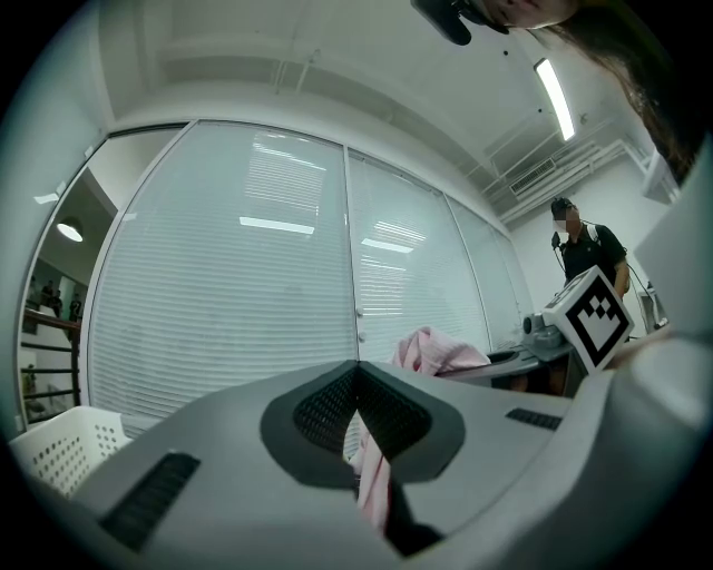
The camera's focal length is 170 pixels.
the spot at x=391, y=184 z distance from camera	116.3 centimeters.
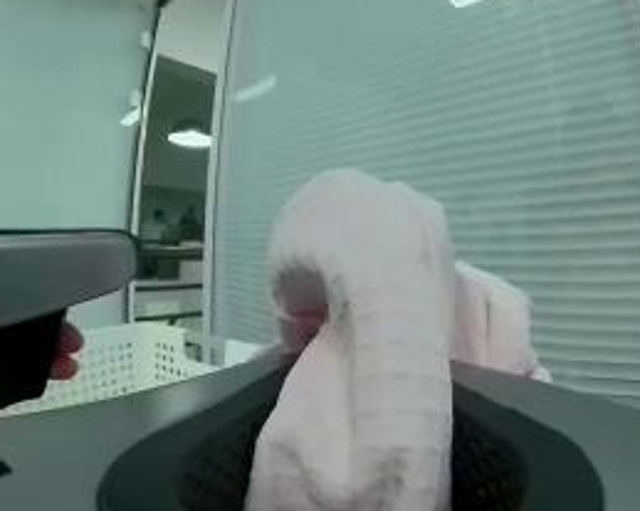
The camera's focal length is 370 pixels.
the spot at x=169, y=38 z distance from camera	188.1 centimeters.
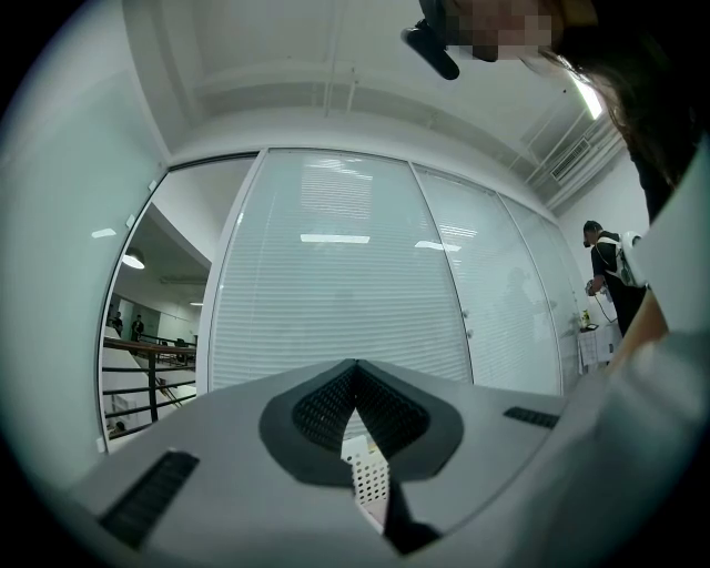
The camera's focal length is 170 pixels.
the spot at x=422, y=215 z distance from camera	93.5 centimeters.
